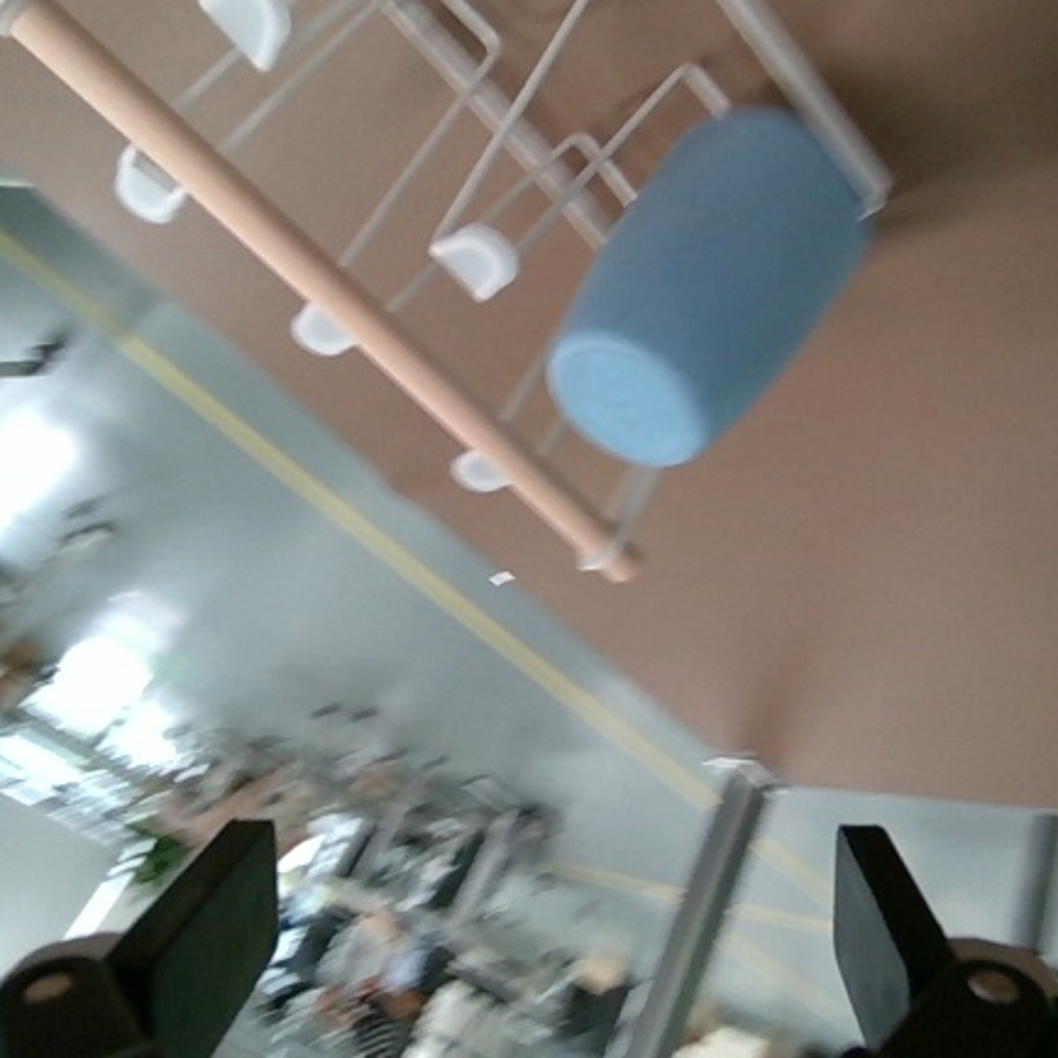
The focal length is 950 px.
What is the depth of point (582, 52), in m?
0.37
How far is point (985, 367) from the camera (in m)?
0.42
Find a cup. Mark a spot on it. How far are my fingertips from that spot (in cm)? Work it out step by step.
Where the fingertips would meet: at (561, 840), depth ~ 16.4 cm
Cup: at (707, 289), depth ~ 27.9 cm
Forward = object depth - fingertip depth = 27.9 - 16.4 = 11.5 cm
Right of the fingertips ~ 3.6 cm
Down from the fingertips ~ -11.9 cm
Distance = sqrt(forward**2 + right**2 + down**2) = sqrt(11.5**2 + 3.6**2 + (-11.9)**2) = 16.9 cm
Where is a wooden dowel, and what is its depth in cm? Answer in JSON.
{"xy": [272, 252], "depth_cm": 26.7}
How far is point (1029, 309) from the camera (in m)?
0.38
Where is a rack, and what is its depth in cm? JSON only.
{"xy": [445, 37], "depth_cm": 39.4}
